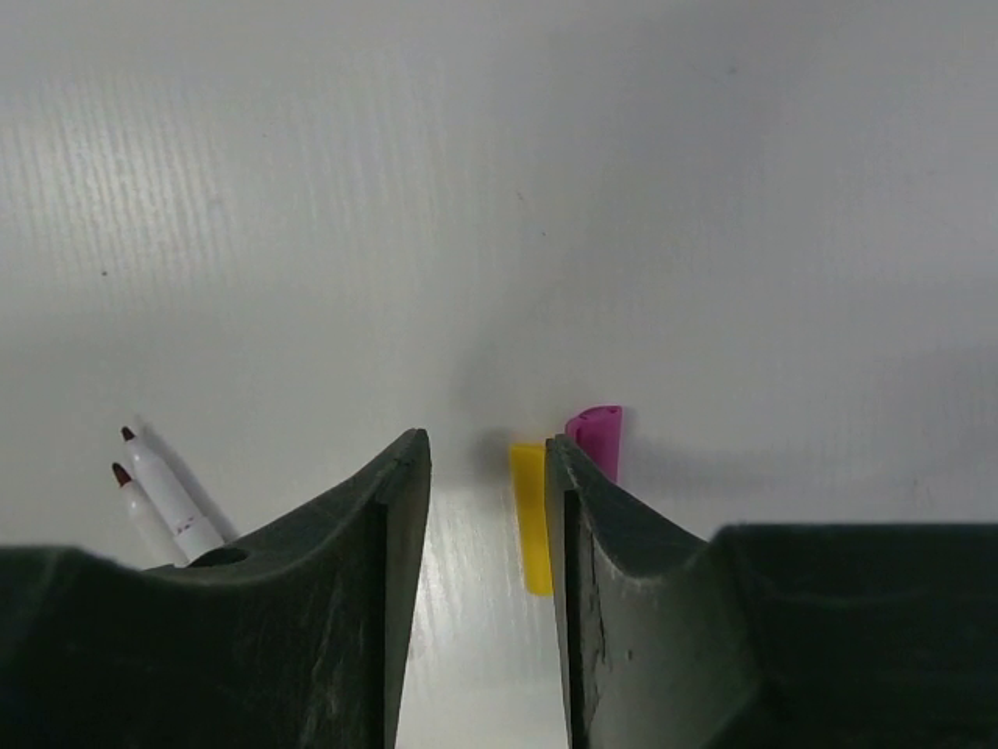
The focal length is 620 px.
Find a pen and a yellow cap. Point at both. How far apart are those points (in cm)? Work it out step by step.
Pen: pixel (192, 529), depth ≈ 17.2 cm
Yellow cap: pixel (524, 456), depth ≈ 16.6 cm
Offset across the image ≈ 9.6 cm
Depth offset = 17.2 − 16.6 = 0.6 cm
Total distance = √(offset across the image² + depth offset²) = √(9.6² + 0.6²) = 9.6 cm
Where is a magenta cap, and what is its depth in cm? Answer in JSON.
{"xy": [594, 429], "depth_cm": 16.1}
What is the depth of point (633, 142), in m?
0.157
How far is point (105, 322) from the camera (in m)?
0.169
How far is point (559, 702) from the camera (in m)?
0.179
